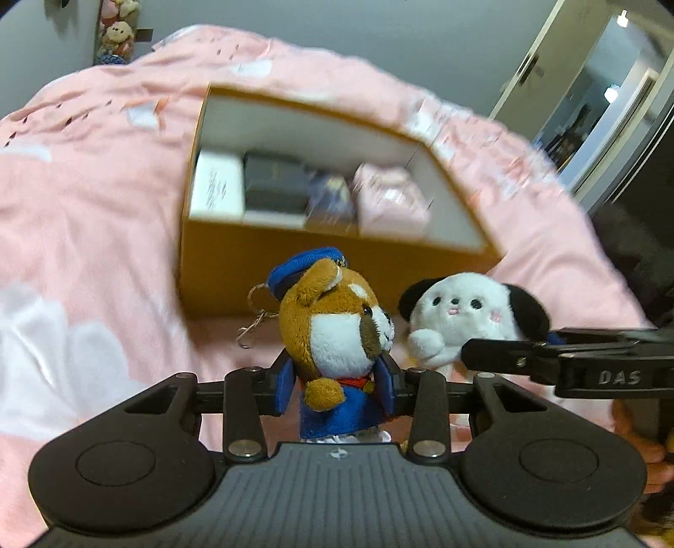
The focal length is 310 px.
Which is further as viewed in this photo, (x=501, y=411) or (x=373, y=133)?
(x=373, y=133)

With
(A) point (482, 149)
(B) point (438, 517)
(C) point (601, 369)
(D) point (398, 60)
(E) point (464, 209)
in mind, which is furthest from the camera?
(D) point (398, 60)

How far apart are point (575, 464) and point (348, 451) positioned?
0.050 m

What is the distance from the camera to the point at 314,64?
22.05 inches

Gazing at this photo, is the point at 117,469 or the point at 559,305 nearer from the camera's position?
the point at 117,469

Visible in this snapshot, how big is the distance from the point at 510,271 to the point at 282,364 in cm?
31.6

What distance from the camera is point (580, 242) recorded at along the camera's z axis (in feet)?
1.150

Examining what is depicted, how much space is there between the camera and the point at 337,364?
0.412ft

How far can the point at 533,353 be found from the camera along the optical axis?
0.137m

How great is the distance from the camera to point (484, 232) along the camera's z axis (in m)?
0.318

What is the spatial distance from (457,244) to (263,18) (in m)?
1.896

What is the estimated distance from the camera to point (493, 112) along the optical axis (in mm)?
1769

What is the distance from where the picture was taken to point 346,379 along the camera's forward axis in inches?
5.02

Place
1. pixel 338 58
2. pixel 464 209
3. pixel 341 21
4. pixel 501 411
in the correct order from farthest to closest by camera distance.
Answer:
pixel 341 21, pixel 338 58, pixel 464 209, pixel 501 411

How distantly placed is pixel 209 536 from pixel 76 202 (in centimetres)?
25.8

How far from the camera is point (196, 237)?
0.564 ft

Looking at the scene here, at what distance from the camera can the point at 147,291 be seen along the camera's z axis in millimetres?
191

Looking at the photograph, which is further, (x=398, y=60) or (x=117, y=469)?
(x=398, y=60)

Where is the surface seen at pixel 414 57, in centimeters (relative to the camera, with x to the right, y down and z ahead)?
(49.2, -145.2, 162.3)

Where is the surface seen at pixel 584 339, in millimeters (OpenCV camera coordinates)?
(176, 42, 172)

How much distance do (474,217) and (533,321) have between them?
0.619 ft

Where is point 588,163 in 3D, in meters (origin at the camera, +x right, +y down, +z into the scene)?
(2.712, -1.283, 2.424)

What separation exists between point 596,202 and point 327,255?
2.391 meters
